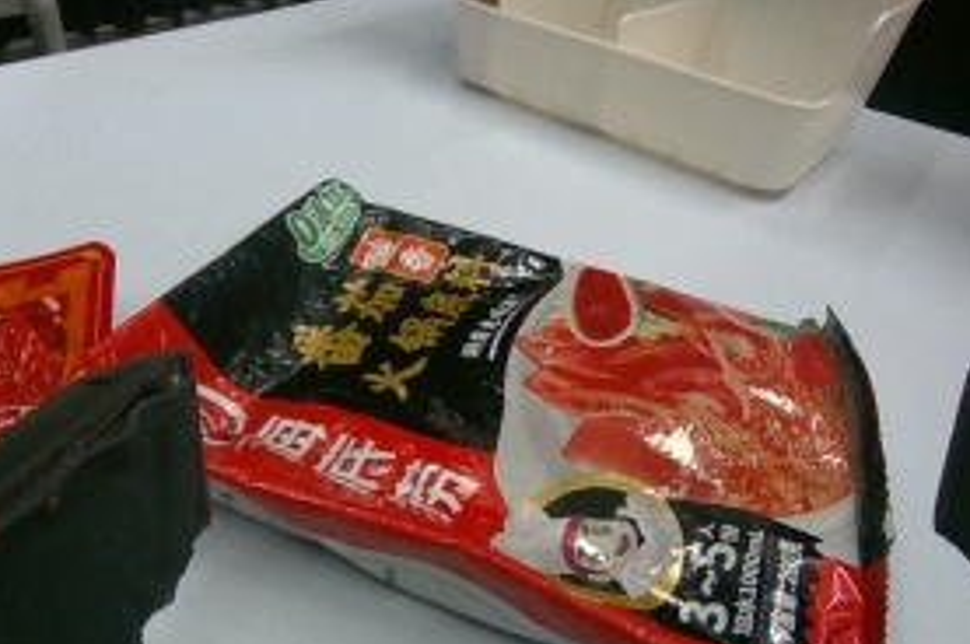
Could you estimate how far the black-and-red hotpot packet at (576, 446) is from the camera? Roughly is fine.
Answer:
~19 cm.
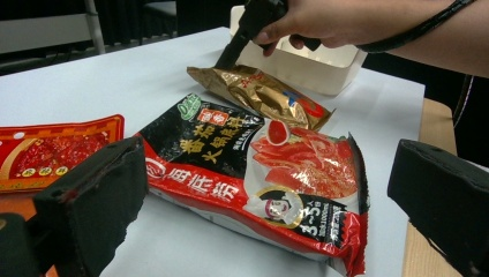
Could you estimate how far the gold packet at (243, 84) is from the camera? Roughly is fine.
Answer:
~33 cm.
